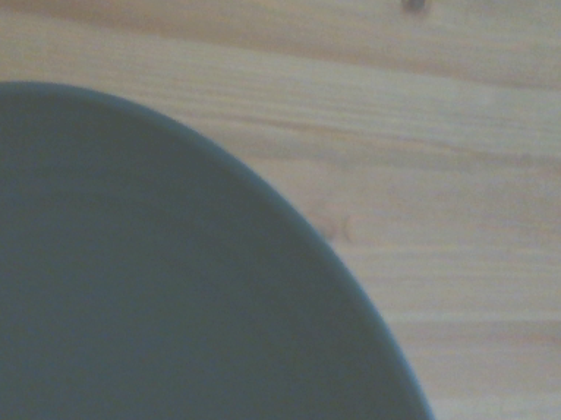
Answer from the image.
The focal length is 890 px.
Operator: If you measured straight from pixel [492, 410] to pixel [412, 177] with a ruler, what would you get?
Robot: roughly 14.4 cm
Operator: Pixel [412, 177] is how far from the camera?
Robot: roughly 51.5 cm
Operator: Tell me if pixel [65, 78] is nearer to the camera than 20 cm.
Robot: nope
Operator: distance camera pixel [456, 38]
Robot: roughly 54.7 cm
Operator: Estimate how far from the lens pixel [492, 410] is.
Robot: roughly 52.2 cm
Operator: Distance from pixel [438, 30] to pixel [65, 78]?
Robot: roughly 23.6 cm
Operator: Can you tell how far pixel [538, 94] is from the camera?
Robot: roughly 57.8 cm
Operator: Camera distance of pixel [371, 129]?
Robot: roughly 50.5 cm
